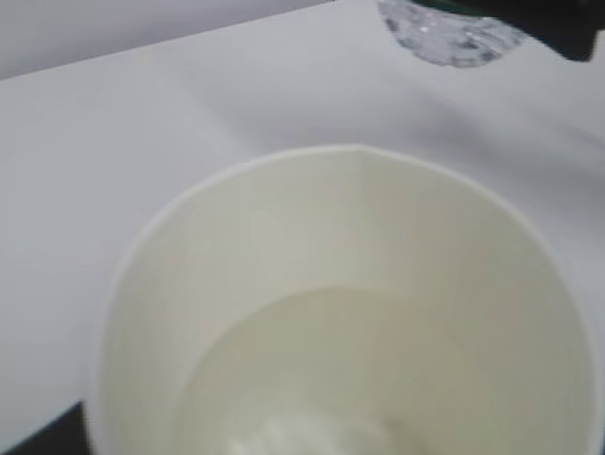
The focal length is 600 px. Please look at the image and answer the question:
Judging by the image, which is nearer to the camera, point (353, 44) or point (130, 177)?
point (130, 177)

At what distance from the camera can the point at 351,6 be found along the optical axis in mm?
449

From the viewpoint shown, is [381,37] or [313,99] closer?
[313,99]

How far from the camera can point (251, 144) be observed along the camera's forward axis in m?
0.306

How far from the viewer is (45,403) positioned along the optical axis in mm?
195

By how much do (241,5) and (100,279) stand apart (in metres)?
0.273

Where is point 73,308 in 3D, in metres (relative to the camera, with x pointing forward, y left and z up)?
(0.224, 0.082, -0.029)

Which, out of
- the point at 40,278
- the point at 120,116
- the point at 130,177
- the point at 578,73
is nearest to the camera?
the point at 40,278

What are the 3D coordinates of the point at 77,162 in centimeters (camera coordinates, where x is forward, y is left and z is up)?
(29.1, 10.7, 3.1)

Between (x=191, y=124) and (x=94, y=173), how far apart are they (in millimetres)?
59

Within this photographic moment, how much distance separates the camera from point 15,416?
0.192 meters

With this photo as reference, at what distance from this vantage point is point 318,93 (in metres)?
0.348

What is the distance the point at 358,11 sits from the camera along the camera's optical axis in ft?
1.447

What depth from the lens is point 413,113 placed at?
33.4cm

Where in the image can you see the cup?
(342, 296)

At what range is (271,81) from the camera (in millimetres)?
357

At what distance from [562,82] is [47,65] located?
323mm

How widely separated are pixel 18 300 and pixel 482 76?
28.7 cm
